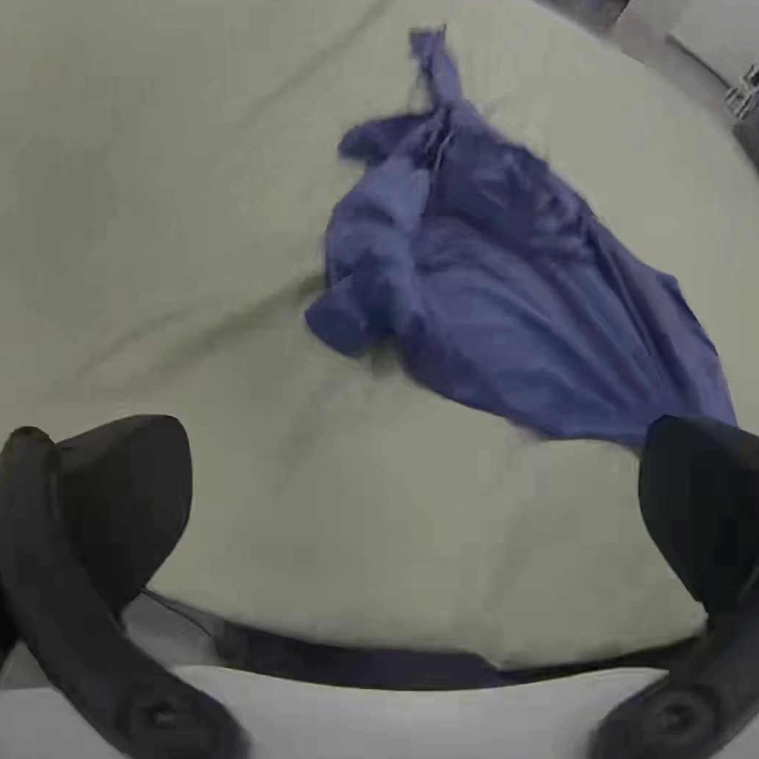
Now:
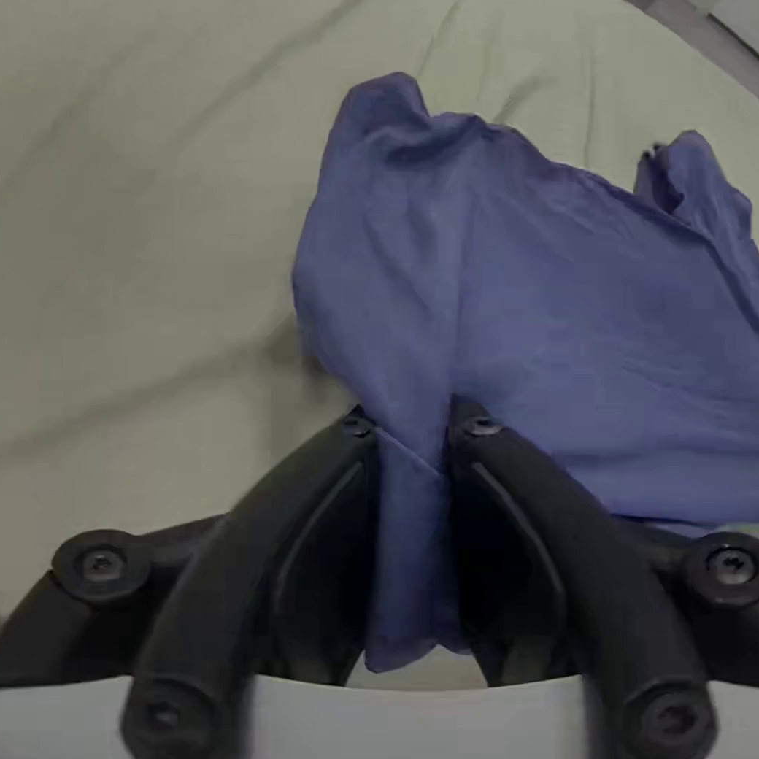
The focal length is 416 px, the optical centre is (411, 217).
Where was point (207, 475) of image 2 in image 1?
[284, 379]
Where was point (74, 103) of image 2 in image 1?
[136, 104]
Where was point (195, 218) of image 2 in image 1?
[258, 194]
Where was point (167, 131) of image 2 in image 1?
[224, 129]
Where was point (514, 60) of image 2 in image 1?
[487, 82]
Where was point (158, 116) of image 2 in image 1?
[214, 117]
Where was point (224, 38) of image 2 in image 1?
[256, 58]
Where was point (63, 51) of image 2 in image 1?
[115, 60]
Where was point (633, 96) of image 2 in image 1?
[587, 111]
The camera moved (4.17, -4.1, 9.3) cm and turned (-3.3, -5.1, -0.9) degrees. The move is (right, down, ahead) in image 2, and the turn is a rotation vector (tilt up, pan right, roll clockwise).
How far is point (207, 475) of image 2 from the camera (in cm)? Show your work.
Match in image 1: (284, 379)
Lens distortion: too large to triangulate
Estimated depth: about 16.8 cm
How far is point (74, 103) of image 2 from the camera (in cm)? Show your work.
Match in image 1: (136, 104)
Lens distortion: too large to triangulate
Estimated depth: about 25.9 cm
